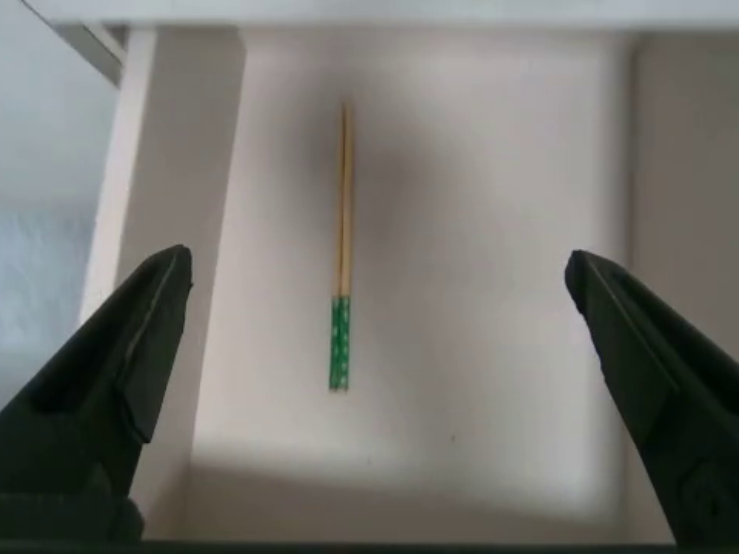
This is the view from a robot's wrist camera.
Query: What's the range from the camera to the spot at (182, 463)? Use metres. Leave out the unit.
Result: 0.384
Query: Give the depth of the spot at (76, 28) relative to the camera. Use metres. Leave out the unit.
Result: 0.260
Query: Looking at this photo, what's the depth of the spot at (342, 380)? Use metres. Leave out the unit.
Result: 0.400
Query: the depth at the spot at (582, 457)? Use metres. Leave out the unit.
Result: 0.378
